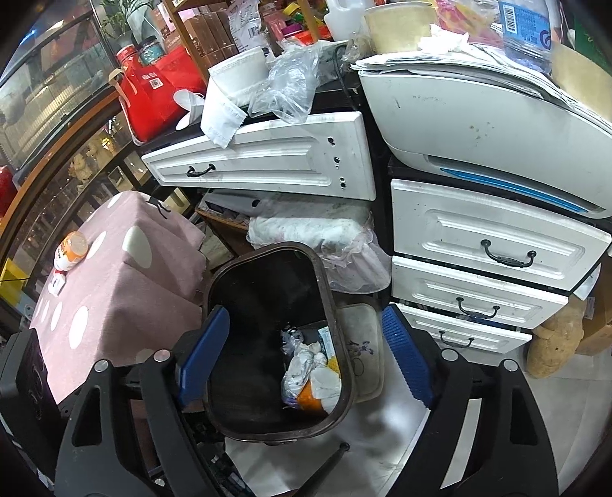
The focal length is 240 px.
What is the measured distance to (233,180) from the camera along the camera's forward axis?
49.1 cm

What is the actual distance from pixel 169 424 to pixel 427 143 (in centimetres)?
29.7

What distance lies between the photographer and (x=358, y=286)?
0.531 metres

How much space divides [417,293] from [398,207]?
10.07 inches

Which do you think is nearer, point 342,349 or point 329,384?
point 342,349

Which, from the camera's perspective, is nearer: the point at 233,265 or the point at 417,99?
the point at 417,99

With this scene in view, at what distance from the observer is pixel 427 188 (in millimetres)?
295

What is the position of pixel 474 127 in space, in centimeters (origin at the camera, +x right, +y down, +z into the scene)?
(16.3, -11.8, 16.4)

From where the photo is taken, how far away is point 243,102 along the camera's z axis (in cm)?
33.2

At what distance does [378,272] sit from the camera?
0.471m

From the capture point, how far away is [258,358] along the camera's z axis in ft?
1.559

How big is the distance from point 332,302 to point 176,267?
0.259m

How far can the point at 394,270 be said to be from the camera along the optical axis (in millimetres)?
466

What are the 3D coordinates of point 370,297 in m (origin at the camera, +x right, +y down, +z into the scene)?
(0.184, 0.144, 0.663)

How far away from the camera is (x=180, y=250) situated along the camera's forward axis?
0.370 m

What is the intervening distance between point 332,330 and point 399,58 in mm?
316

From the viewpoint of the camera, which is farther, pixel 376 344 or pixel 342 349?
pixel 376 344

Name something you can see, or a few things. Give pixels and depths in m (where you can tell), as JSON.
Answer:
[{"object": "tissues", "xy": [306, 367], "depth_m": 0.455}, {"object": "bin", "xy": [267, 331], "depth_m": 0.549}, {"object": "small bottle", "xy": [71, 250]}, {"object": "pink dotted cloth", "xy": [115, 291], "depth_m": 0.206}]
